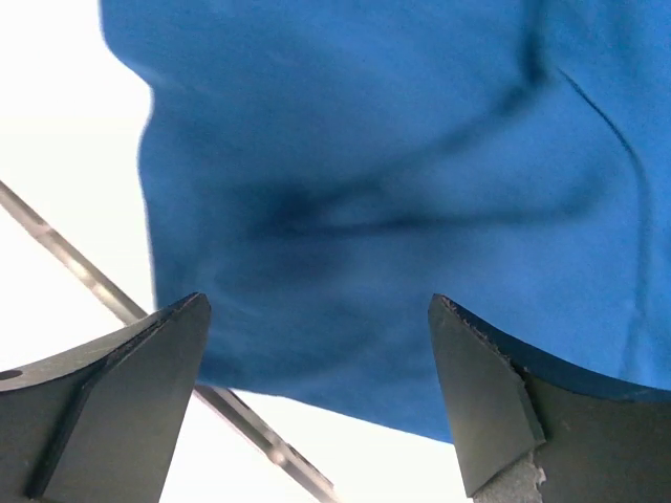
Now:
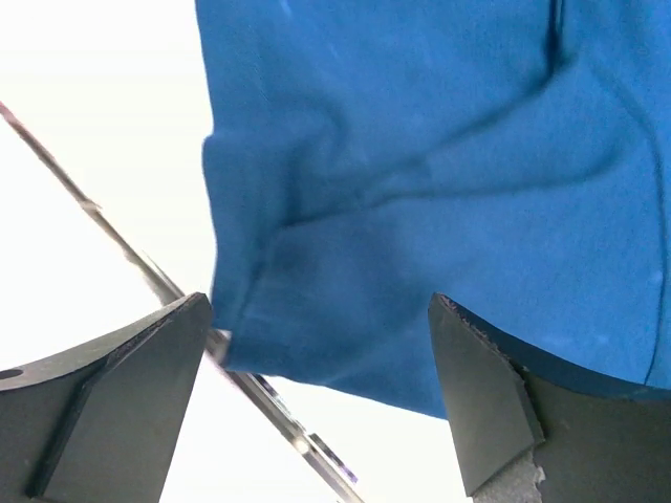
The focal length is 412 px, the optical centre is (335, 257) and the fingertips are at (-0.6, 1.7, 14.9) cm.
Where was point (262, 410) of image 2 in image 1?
[233, 423]
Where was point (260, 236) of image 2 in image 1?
[200, 250]
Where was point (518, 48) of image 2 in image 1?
[490, 55]
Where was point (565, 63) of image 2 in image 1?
[544, 77]
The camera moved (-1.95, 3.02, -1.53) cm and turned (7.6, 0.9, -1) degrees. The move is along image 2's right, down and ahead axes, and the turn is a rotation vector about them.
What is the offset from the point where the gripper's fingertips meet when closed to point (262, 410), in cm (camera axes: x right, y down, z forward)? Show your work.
Same point in image 1: (233, 423)
Lens distortion: small
Corrected for the turn = (233, 423) rotated by (-7.6, -0.9, 1) degrees = (216, 489)
Parallax in y = 489 − 410 = 79 px
Pixels from centre = 489 − 257 = 232 px
Depth = (focal length × move down − pixels from centre × move ahead) ÷ parallax = (412 × 3.02 − 232 × (-1.53)) ÷ 79 = (1244.24 − (-354.96)) ÷ 79 = 1599.2 ÷ 79 = 20.2 cm
Right of the camera = (x − centre x) × depth ÷ focal length = (262 − 335) × 20.2 ÷ 412 = -3.6 cm
Down from the camera = (y − centre y) × depth ÷ focal length = (410 − 257) × 20.2 ÷ 412 = 7.5 cm
From the fingertips = (right, down, depth) − fingertips = (-3.6, 7.5, 20.2) − (-0.6, 1.7, 14.9) = (-3.0, 5.8, 5.3) cm
Would closing now pinch that exact spot? no
